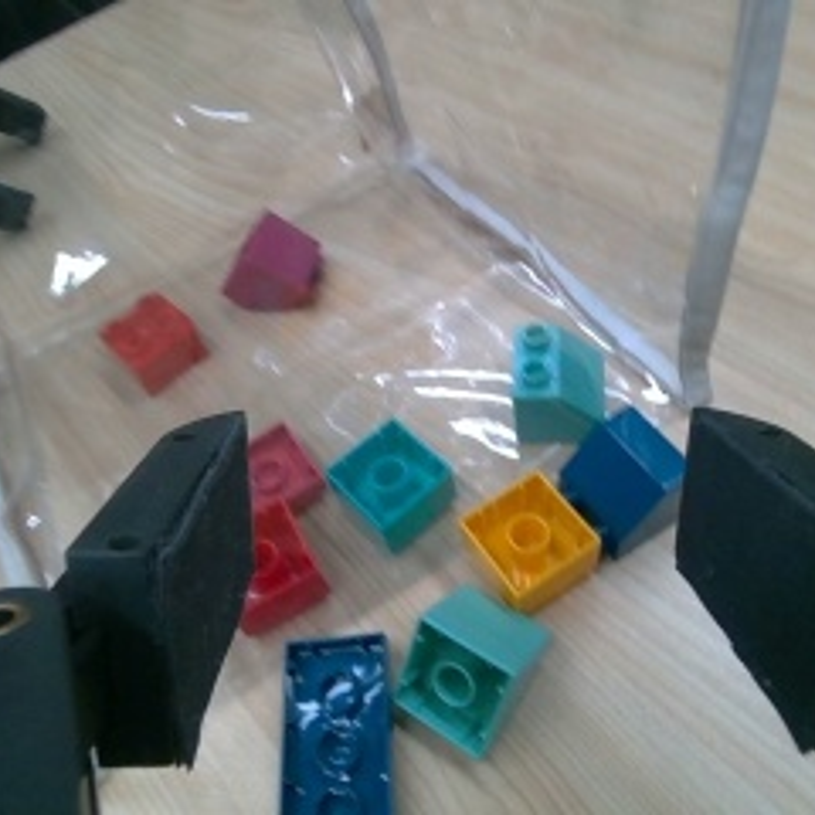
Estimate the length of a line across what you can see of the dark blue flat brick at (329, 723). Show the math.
True size ~ 3.2 cm
Opposite edges: (283, 723), (392, 723)
Size in the image = 392 - 283 = 109 px
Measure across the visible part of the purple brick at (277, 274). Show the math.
True size ~ 4.0 cm
Opposite edges: (259, 311), (300, 229)
Size in the image = sqrt((300 - 259)**2 + (311 - 229)**2) = 92 px
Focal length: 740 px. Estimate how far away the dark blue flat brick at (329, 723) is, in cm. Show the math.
Distance from the camera = focal length * true size / size in the image = 740 * 3.2 / 109 = 21.7 cm
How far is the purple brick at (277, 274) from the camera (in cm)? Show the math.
Distance from the camera = focal length * true size / size in the image = 740 * 4.0 / 92 = 32.2 cm
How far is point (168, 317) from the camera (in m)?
0.308
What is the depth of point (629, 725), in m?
0.212
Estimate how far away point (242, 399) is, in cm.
30.4
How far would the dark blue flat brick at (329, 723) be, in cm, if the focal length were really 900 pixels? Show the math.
Distance from the camera = focal length * true size / size in the image = 900 * 3.2 / 109 = 26.4 cm
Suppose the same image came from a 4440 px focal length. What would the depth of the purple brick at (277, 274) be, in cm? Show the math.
Distance from the camera = focal length * true size / size in the image = 4440 * 4.0 / 92 = 193.0 cm
